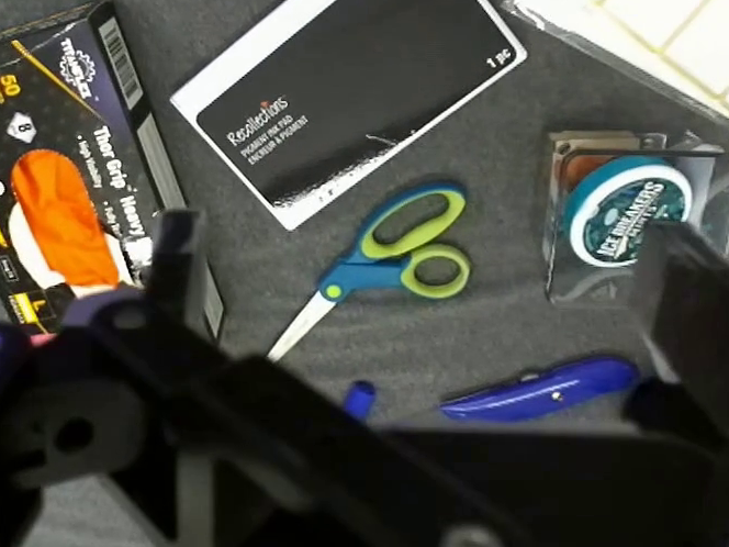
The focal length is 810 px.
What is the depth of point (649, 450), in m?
0.09
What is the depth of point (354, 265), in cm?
57.0
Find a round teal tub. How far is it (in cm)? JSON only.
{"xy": [624, 213], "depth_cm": 49.7}
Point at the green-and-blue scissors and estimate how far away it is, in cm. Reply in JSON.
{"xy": [366, 274], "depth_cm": 57.2}
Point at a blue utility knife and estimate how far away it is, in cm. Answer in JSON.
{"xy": [541, 392], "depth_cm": 59.5}
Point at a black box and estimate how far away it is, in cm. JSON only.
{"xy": [58, 159], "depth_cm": 50.1}
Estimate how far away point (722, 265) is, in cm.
13.4
